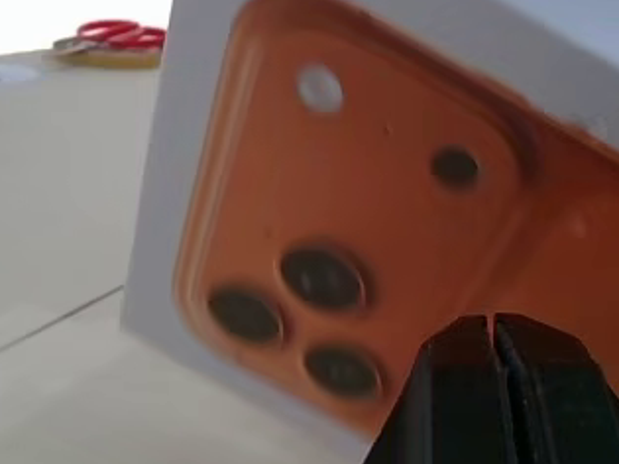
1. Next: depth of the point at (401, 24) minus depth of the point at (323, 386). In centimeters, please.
about -2.8 cm
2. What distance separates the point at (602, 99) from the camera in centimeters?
about 9.0 cm
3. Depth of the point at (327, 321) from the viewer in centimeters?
about 11.9 cm
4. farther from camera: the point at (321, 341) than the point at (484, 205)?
yes
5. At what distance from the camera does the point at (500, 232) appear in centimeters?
about 10.2 cm
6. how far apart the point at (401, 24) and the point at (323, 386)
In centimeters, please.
about 5.8 cm
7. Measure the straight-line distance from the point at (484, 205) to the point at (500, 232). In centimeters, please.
about 0.4 cm
